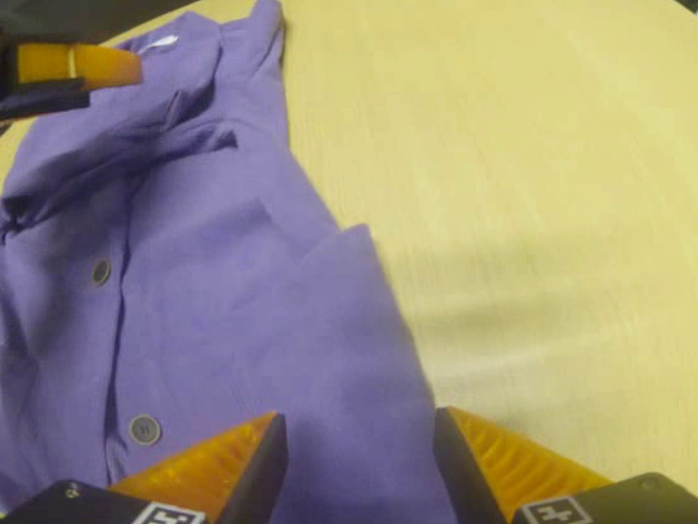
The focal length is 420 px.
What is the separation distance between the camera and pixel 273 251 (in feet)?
0.758

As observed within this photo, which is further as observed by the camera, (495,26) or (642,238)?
(495,26)

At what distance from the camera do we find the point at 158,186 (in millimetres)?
283

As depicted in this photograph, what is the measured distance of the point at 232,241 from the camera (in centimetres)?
24.2

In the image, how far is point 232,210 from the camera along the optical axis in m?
0.246

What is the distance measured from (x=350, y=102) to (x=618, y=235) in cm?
21.6

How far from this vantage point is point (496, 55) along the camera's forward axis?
278mm

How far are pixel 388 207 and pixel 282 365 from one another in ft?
0.383

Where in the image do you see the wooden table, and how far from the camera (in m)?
(621,186), 0.203 m

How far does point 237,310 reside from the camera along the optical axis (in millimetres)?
222

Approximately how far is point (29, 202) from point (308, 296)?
0.991ft

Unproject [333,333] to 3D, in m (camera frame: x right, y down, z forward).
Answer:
(-0.007, 0.040, 0.195)

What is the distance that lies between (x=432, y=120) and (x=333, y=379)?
199 millimetres

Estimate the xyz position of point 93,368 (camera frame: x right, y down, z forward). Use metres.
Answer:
(-0.170, 0.084, 0.225)

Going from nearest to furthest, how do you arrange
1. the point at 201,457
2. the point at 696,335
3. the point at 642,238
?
the point at 201,457 → the point at 696,335 → the point at 642,238

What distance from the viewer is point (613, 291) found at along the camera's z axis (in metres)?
0.180

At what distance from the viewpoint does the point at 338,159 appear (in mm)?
262

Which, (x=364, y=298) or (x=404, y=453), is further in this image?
(x=364, y=298)
